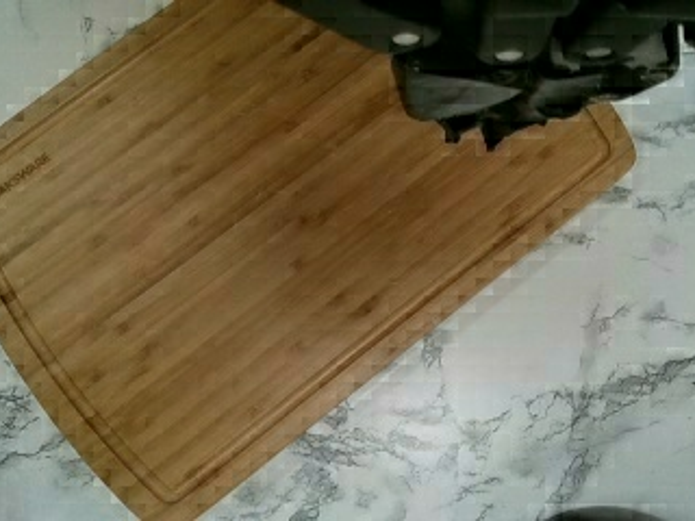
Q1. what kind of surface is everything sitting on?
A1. It's a white surface with grey marble-style veining.

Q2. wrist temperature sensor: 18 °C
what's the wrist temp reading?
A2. 18 °C

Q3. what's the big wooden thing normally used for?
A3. chopping or cutting food

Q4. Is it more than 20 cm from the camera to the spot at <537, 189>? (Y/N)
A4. Y

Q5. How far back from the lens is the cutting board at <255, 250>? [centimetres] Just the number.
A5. 44.5

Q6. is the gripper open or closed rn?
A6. Can't tell for sure from this view, since the dark gripper parts at the top don't show a clear gap.

